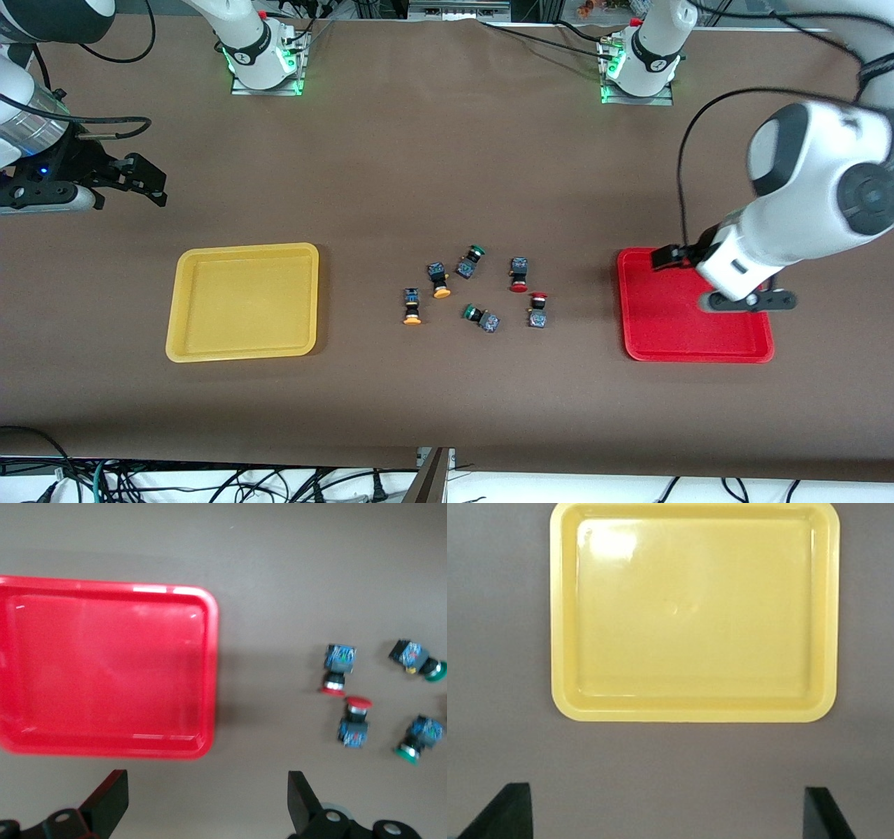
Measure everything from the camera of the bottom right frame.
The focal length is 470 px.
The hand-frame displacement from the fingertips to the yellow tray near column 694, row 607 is 0.4 cm right, 3.6 cm up and 40.8 cm forward.
